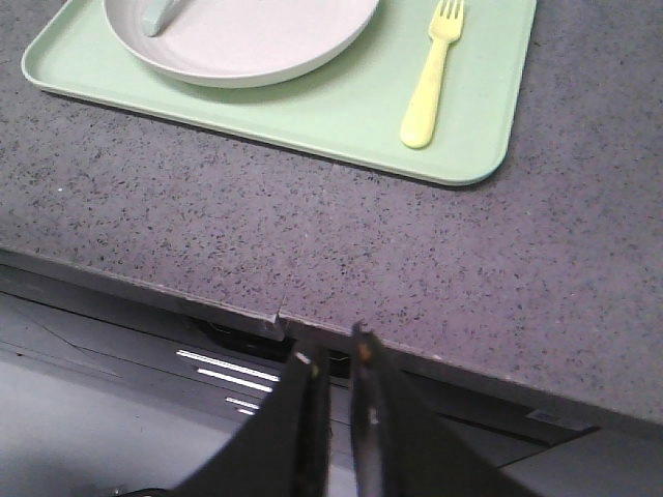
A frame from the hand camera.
Work out how far point (214, 98) is from the camera's viewpoint. [inches] Answer: 15.3
How much distance lies between point (232, 467) and point (257, 438), point to point (inches)? Answer: 0.3
What's the range from the camera to point (231, 92) (inches)? Answer: 15.4
Report the depth value at point (232, 467). [inches] Answer: 2.7
Between point (285, 329) and point (635, 101), how much farther out is the latter (inches)? Answer: 2.4
How far is it from point (259, 20) over to point (285, 329) (inches)? Answer: 10.4
Checking: how far is point (214, 98) from point (231, 92) (inches)? Answer: 0.5
point (259, 20) or point (257, 438) nearer to camera Answer: point (257, 438)
